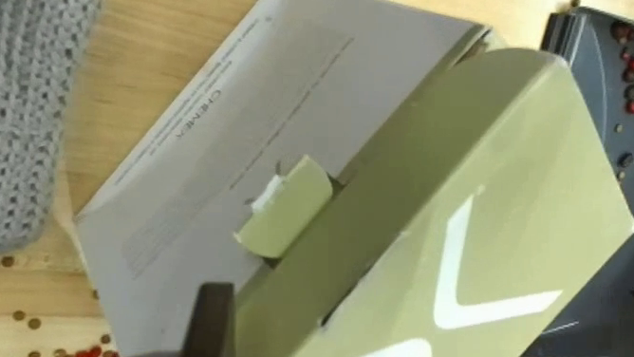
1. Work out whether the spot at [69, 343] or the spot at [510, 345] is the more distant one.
spot at [69, 343]
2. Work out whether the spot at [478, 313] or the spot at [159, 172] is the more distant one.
spot at [159, 172]
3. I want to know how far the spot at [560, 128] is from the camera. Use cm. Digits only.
19.7
